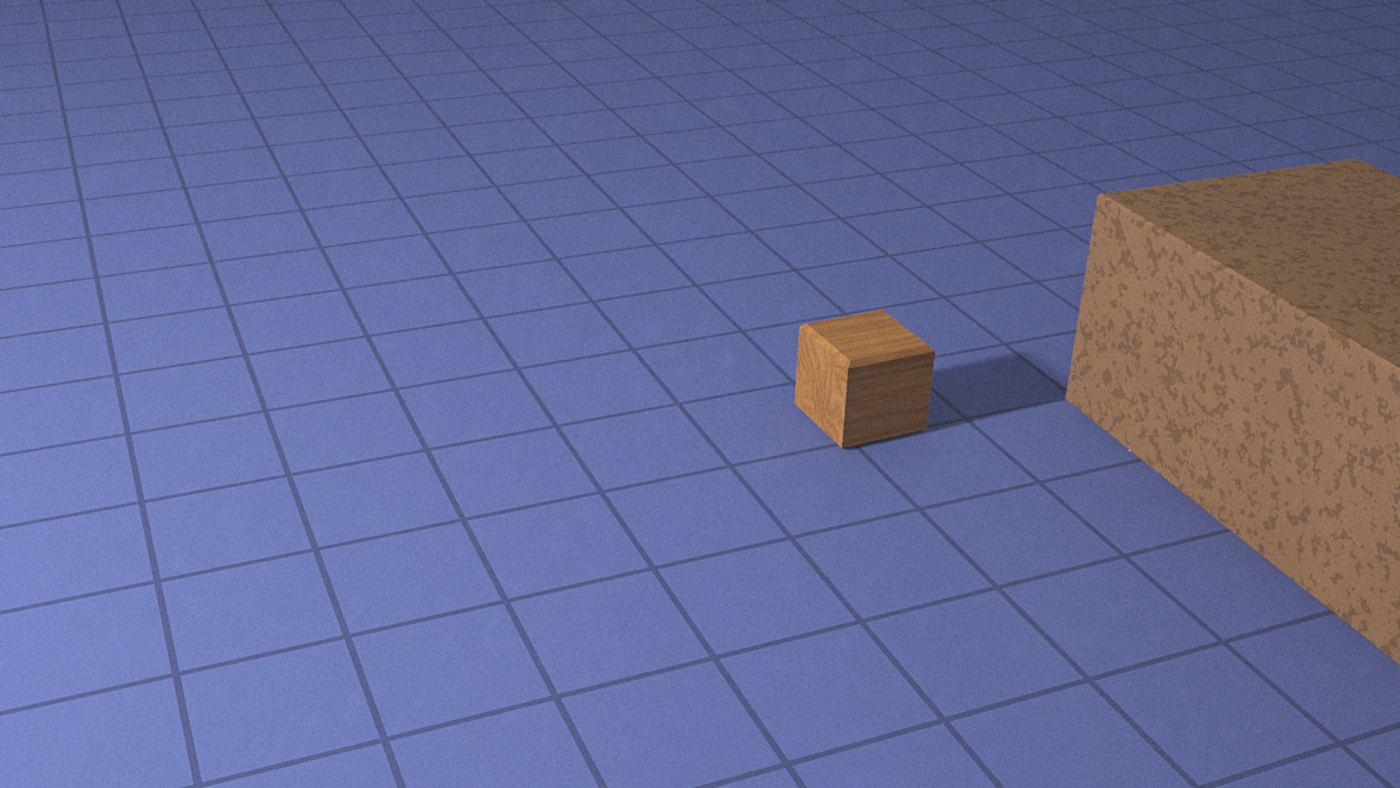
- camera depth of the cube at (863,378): 41.8 cm
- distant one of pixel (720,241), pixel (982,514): pixel (720,241)
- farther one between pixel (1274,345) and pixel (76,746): pixel (1274,345)
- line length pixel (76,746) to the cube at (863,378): 21.4 cm
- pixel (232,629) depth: 35.0 cm
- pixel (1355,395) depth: 34.8 cm
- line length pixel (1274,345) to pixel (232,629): 25.3 cm
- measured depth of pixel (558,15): 82.1 cm
